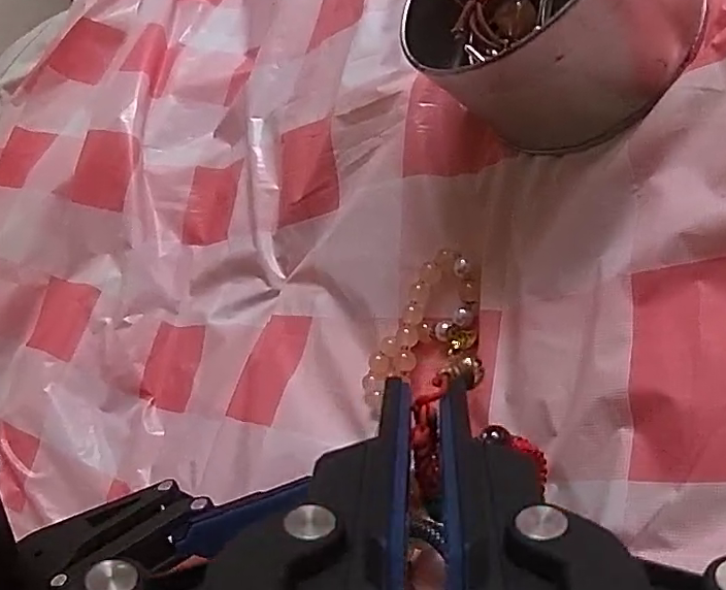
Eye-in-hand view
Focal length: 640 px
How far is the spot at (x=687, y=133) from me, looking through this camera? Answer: I'd estimate 15.1 centimetres.
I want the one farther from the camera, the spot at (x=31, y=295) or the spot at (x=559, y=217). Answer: I'd go with the spot at (x=31, y=295).
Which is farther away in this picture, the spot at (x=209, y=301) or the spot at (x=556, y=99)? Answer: The spot at (x=209, y=301) is farther.
